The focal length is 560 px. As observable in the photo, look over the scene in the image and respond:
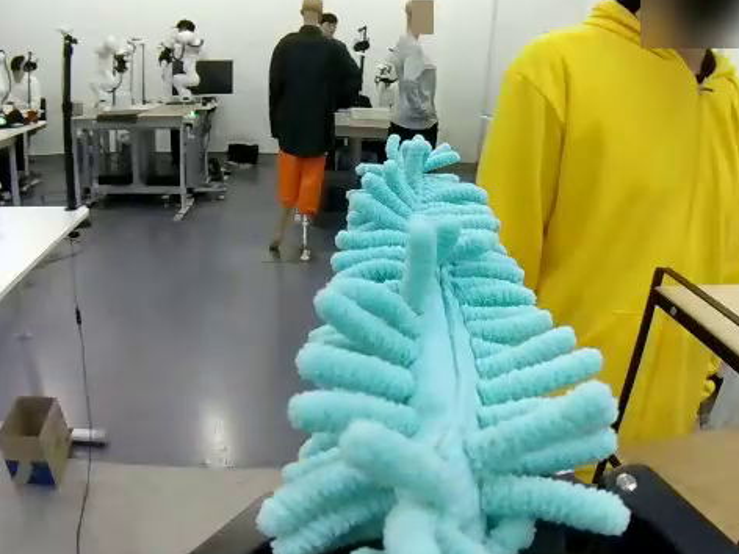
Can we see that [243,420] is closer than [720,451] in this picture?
No

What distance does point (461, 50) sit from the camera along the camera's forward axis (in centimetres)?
619.9

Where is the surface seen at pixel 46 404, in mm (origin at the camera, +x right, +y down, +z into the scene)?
(-1252, 487, 1901)

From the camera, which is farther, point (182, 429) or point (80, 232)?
point (80, 232)

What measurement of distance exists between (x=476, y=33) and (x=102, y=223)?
4.58 meters

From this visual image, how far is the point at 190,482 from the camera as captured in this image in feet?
6.32

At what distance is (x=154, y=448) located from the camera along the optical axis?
2106 mm

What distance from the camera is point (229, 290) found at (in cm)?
359.6

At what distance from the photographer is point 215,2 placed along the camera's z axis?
18.402ft

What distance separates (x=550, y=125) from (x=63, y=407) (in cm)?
242.9

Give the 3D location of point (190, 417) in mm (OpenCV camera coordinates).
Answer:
(-782, 603, 2318)

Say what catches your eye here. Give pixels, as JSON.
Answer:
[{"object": "teal fluffy duster", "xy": [439, 387]}]

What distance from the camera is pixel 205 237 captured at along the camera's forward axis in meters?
4.54

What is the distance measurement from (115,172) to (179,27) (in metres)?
1.71

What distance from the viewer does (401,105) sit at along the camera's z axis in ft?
11.42

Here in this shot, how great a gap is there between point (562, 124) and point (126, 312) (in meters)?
3.09

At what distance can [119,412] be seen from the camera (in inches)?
90.65

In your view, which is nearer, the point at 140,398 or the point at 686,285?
the point at 686,285
